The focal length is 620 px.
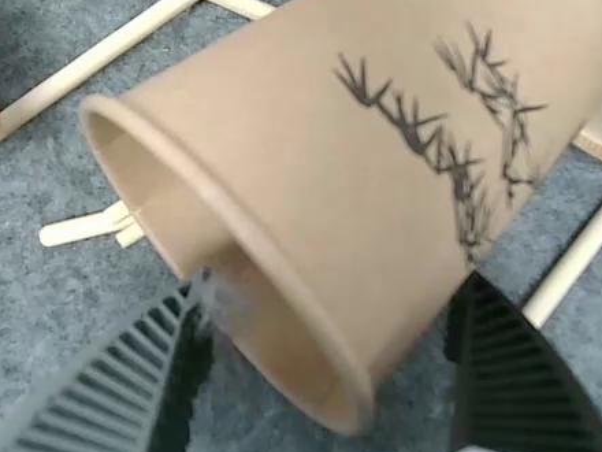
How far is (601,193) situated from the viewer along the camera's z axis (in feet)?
0.590

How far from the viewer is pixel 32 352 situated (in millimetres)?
149

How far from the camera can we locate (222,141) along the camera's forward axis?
82 millimetres

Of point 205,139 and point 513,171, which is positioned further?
point 513,171

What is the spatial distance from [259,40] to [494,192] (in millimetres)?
46

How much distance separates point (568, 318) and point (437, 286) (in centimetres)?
8.5

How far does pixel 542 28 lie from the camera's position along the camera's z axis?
0.360ft

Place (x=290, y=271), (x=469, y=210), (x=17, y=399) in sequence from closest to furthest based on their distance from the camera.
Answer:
(x=290, y=271) < (x=469, y=210) < (x=17, y=399)

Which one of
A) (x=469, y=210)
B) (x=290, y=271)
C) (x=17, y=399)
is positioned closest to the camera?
(x=290, y=271)

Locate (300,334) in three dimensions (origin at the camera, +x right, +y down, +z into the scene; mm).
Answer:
(0, 23, 131)

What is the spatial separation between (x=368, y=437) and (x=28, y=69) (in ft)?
0.430

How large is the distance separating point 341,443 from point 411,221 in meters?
0.081

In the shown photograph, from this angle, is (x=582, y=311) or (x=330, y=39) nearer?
(x=330, y=39)

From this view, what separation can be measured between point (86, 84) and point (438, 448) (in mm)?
130

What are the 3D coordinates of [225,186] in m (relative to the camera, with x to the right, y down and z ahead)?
(-0.010, -0.005, 0.079)

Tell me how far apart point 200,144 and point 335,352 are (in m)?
0.033

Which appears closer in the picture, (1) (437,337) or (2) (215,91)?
(2) (215,91)

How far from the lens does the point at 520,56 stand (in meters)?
0.106

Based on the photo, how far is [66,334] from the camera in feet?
0.496

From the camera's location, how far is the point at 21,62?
0.164 m

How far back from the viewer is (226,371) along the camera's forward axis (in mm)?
153

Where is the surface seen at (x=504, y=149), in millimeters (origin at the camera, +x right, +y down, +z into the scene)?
(33, -13, 104)

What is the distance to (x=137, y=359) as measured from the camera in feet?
0.323
